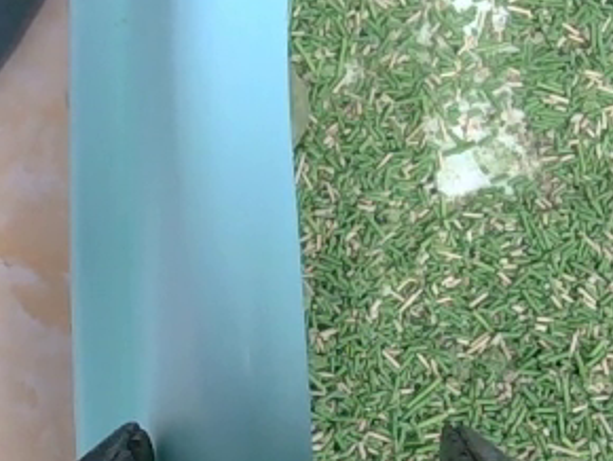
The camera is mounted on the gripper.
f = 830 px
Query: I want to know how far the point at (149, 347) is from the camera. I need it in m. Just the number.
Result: 0.142
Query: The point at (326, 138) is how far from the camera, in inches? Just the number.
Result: 11.0
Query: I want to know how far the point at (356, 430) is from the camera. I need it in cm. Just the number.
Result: 26.1
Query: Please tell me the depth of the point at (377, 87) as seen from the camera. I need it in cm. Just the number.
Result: 28.6
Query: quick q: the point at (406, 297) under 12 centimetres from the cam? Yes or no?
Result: no
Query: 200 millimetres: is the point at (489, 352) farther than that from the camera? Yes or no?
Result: yes
